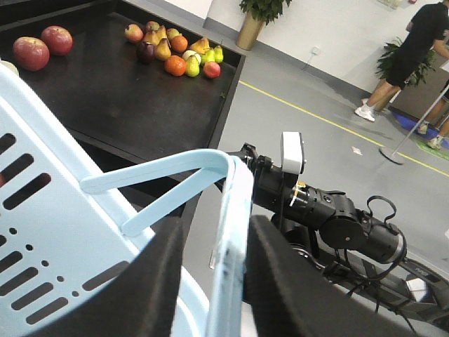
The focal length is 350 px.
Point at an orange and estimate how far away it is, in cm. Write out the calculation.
Pixel: (175, 63)
Edge pixels: (164, 65), (185, 65)
Apparent span = 185 - 164 = 21 px
Physical span ≈ 8.6 cm
Depth = focal length * physical span / apparent span = 350 * 8.6 / 21 = 143.3 cm
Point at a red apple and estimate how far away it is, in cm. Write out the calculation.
Pixel: (31, 53)
Edge pixels: (25, 68), (35, 38)
Apparent span = sqrt((35 - 25)^2 + (68 - 38)^2) = 32 px
Physical span ≈ 9.3 cm
Depth = focal length * physical span / apparent span = 350 * 9.3 / 32 = 101.7 cm
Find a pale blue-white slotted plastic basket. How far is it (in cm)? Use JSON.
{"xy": [71, 234], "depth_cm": 24.2}
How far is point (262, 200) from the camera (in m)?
0.494
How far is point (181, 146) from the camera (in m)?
1.015
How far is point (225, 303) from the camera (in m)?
0.103
